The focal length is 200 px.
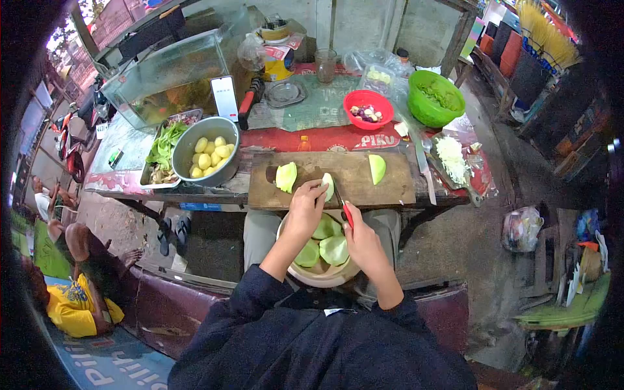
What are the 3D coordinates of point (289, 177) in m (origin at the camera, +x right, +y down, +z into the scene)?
(-0.063, -0.029, 0.460)

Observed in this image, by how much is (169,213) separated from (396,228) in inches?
55.92

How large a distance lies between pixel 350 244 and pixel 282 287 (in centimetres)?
16.7

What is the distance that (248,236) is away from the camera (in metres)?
0.515

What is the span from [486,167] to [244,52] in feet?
3.100

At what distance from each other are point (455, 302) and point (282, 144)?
83.9 cm

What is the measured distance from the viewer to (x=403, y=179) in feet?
1.610

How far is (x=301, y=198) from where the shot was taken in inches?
15.59

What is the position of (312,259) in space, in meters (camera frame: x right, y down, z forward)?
(-0.010, 0.185, 0.518)

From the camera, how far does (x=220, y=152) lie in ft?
1.592

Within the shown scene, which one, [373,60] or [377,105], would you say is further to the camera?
[373,60]

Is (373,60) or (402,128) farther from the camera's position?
(373,60)

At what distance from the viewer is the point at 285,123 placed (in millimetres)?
588

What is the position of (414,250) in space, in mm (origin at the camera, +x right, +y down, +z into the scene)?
(594, 365, 1072)

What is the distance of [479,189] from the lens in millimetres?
504

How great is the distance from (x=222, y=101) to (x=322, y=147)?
0.342m

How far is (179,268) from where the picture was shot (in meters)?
1.007

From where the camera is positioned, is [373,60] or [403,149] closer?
[403,149]

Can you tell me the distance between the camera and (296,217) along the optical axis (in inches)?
15.33

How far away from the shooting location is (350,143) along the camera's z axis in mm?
569

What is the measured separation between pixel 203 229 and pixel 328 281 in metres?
1.004
